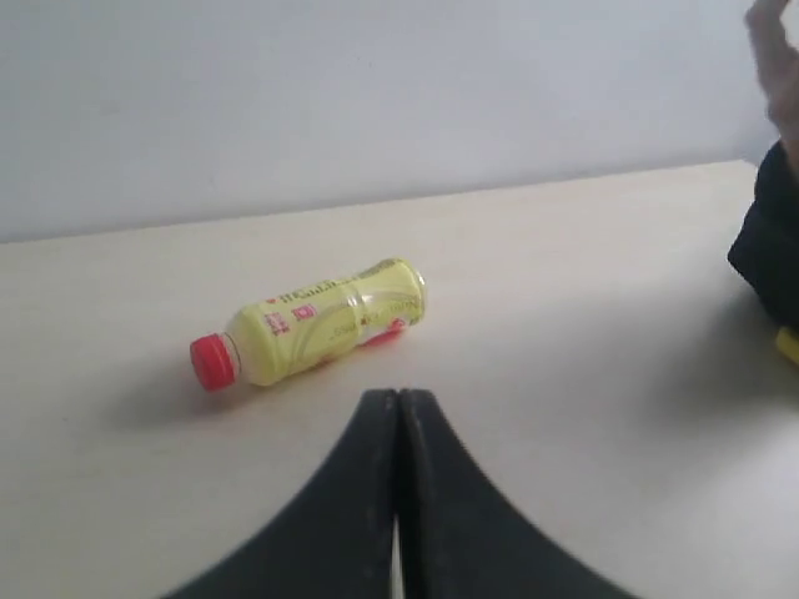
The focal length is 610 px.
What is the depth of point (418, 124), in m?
0.71
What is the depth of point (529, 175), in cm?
83.2
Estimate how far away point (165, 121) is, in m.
0.59
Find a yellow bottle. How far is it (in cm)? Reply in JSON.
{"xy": [295, 331], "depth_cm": 47.1}
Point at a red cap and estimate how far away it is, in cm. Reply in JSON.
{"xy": [212, 362], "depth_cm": 45.1}
